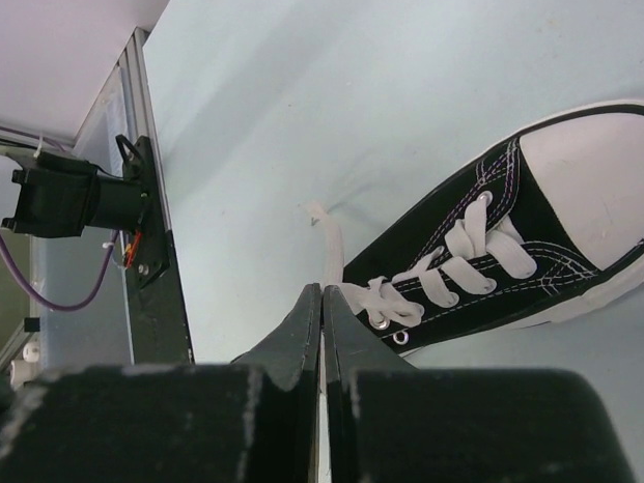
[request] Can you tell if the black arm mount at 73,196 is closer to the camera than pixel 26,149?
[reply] yes
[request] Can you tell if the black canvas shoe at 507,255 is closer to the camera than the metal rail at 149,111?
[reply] yes
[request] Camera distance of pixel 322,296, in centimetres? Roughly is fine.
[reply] approximately 13 centimetres
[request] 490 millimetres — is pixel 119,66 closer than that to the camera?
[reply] no
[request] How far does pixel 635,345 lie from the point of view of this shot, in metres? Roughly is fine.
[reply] approximately 0.17 metres
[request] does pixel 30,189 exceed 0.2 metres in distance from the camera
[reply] yes
